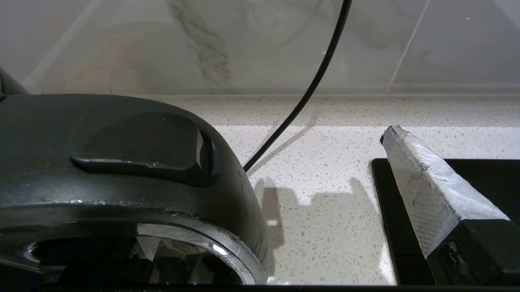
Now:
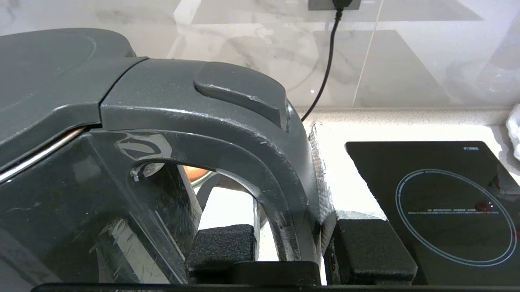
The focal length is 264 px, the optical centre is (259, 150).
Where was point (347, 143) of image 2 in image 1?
[373, 163]
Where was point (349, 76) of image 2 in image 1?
[390, 32]
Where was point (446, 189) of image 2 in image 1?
out of view
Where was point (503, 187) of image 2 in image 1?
out of view
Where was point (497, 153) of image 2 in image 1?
out of view
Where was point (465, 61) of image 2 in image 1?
out of view
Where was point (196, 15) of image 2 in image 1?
out of view
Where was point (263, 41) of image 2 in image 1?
out of view
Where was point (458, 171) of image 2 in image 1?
out of view
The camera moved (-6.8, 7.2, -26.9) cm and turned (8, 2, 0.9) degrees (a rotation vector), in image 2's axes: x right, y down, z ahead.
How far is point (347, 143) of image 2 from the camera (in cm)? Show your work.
In image 1: (373, 163)
Lens distortion: small
With the camera's turn undone = (373, 163) rotated by (-8, -2, -0.9) degrees = (364, 198)
Shift in y = 198 - 143 = 55 px
Pixels from centre = 198 - 150 = 48 px
Depth = (focal length * move down - pixels from centre * move ahead) / shift = (264 * 7.2 - 48 * (-26.9)) / 55 = (1900.8 - (-1291.2)) / 55 = 3192 / 55 = 58.0 cm
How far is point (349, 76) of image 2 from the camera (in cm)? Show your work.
In image 1: (390, 32)
Lens distortion: small
With the camera's turn undone = (390, 32) rotated by (-8, -2, -0.9) degrees = (371, 74)
Shift in x = 371 - 349 = 22 px
Pixels from centre = 371 - 259 = 112 px
Depth = (focal length * move right - pixels from centre * move ahead) / shift = (264 * (-6.8) - 112 * (-26.9)) / 22 = (-1795.2 - (-3012.8)) / 22 = 1217.6 / 22 = 55.3 cm
